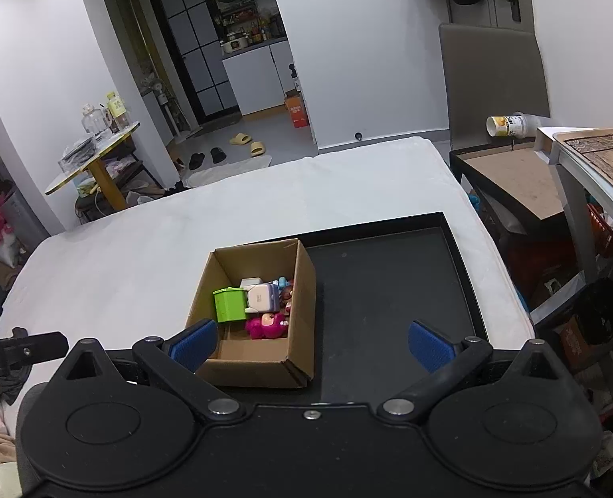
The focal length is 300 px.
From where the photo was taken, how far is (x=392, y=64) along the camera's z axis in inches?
53.22

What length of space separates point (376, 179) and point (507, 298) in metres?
0.412

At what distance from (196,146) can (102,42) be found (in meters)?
1.509

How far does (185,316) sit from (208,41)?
10.593 feet

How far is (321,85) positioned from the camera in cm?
147.5

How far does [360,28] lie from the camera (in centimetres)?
122.6

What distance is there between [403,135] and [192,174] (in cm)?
154.0

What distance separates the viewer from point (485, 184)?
1.860ft

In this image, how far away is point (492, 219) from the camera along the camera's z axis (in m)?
0.554

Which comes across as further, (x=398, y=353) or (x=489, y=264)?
(x=489, y=264)

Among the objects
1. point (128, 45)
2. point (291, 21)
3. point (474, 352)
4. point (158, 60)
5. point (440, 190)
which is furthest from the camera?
point (158, 60)

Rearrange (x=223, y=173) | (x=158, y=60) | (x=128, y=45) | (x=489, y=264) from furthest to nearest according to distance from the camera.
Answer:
1. (x=158, y=60)
2. (x=128, y=45)
3. (x=223, y=173)
4. (x=489, y=264)

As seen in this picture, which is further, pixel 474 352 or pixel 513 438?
pixel 474 352

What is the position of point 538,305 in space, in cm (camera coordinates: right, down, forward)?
(62.4, 15.2, 61.6)

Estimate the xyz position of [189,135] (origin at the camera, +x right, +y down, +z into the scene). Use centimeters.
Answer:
(-133.0, -128.5, 304.1)

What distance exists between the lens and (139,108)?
1646 mm

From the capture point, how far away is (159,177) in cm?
186.4

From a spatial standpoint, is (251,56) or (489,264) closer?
(489,264)

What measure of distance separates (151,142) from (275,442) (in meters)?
2.174

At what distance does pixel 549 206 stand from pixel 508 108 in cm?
41.6

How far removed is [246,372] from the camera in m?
0.337

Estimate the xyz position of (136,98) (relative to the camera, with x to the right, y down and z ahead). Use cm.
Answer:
(-117.3, -103.6, 162.1)

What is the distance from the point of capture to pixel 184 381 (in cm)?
6.5
